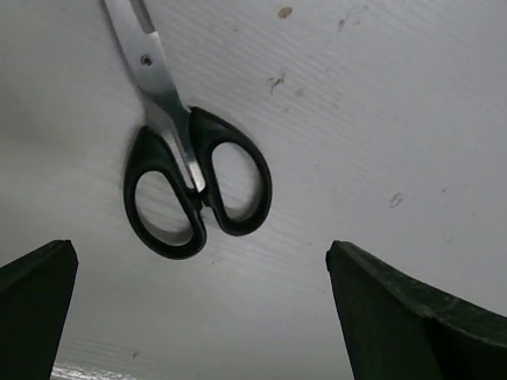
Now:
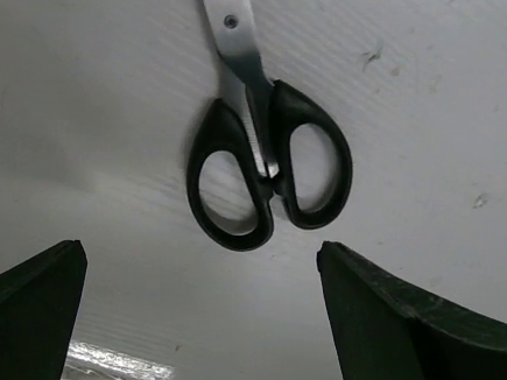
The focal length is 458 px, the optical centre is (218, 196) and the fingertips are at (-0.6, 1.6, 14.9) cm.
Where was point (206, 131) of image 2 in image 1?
[137, 154]
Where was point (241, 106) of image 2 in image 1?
[165, 131]
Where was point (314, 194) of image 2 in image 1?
[240, 204]
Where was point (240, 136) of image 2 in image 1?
[167, 157]
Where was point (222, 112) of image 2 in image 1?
[149, 137]
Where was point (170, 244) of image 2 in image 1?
[116, 256]
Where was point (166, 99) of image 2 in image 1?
[98, 129]
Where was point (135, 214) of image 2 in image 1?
[80, 232]
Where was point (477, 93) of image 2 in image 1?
[376, 106]
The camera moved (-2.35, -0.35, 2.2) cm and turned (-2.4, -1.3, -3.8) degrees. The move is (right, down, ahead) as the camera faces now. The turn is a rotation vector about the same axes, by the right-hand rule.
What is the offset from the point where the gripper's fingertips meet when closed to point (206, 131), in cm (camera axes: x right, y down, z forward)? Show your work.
Match in image 1: (137, 154)
Lens distortion: small
Without the rotation = (137, 154) rotated by (2.4, 1.3, 3.8) degrees = (151, 130)
Disparity in x = 151 − 206 = -55 px
Pixels from centre = 151 − 218 = -67 px
Depth = (focal length × move right − pixels from centre × move ahead) ÷ disparity = (458 × (-2.35) − (-67) × 2.2) ÷ (-55) = (-1076.3 − (-147.4)) ÷ (-55) = -928.9 ÷ (-55) = 16.9 cm
Right of the camera = (x − centre x) × depth ÷ focal length = (206 − 218) × 16.9 ÷ 458 = -0.4 cm
Down from the camera = (y − centre y) × depth ÷ focal length = (131 − 196) × 16.9 ÷ 458 = -2.4 cm
From the fingertips = (right, down, depth) − fingertips = (-0.4, -2.4, 16.9) − (-0.6, 1.6, 14.9) = (0.2, -4.0, 2.0) cm
Between the fingers? no
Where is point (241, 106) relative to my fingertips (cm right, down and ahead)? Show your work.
Match in image 1: (165, 131)
Lens distortion: small
Without the rotation = (165, 131) rotated by (2.4, 1.3, 3.8) degrees = (180, 108)
Disparity in x = 180 − 241 = -61 px
Pixels from centre = 180 − 218 = -38 px
Depth = (focal length × move right − pixels from centre × move ahead) ÷ disparity = (458 × (-2.35) − (-38) × 2.2) ÷ (-61) = (-1076.3 − (-83.6)) ÷ (-61) = -992.7 ÷ (-61) = 16.3 cm
Right of the camera = (x − centre x) × depth ÷ focal length = (241 − 218) × 16.3 ÷ 458 = 0.8 cm
Down from the camera = (y − centre y) × depth ÷ focal length = (106 − 196) × 16.3 ÷ 458 = -3.2 cm
From the fingertips = (right, down, depth) − fingertips = (0.8, -3.2, 16.3) − (-0.6, 1.6, 14.9) = (1.4, -4.8, 1.4) cm
Between the fingers? no
